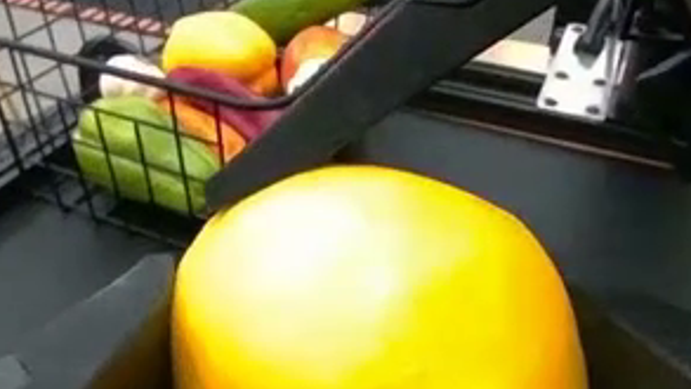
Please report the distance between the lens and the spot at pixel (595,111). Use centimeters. Approximately 58.1cm
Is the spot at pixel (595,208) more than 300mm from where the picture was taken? Yes
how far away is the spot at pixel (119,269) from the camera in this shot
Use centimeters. Approximately 42.5cm
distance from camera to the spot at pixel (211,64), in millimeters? Approximately 513mm
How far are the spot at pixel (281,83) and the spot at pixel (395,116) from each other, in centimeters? Approximately 10.0cm
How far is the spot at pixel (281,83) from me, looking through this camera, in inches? Approximately 21.1in
